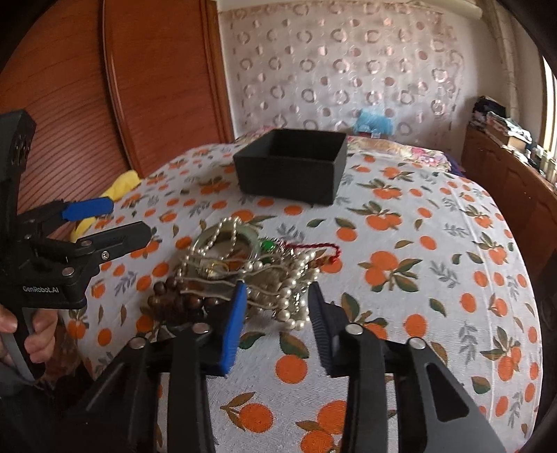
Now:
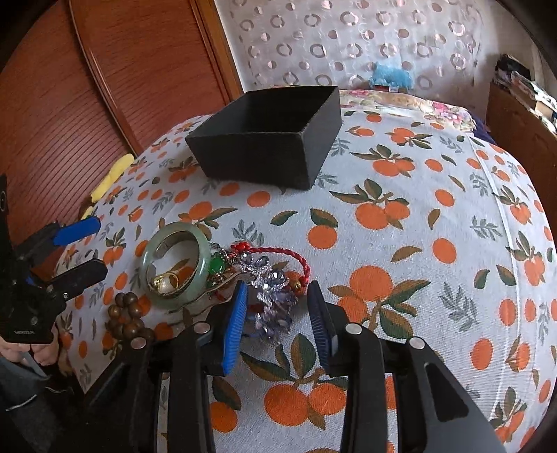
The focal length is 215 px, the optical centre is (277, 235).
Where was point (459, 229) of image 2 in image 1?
[436, 231]
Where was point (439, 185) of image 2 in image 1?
[420, 205]
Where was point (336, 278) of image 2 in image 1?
[361, 258]
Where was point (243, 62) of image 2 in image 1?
[237, 101]
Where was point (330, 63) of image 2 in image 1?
[319, 108]
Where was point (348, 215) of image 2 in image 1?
[361, 222]
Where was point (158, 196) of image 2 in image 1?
[192, 204]
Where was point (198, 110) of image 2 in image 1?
[196, 141]
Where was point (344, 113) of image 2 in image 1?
[347, 154]
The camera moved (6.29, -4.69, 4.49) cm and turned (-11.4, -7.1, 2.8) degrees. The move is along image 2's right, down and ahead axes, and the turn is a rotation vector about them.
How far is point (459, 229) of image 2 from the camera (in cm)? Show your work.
In image 1: (436, 231)
Lens distortion: too large to triangulate
Depth: about 12.4 cm
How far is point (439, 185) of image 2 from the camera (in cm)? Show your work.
In image 1: (420, 205)
Lens distortion: too large to triangulate
Depth: about 15.2 cm
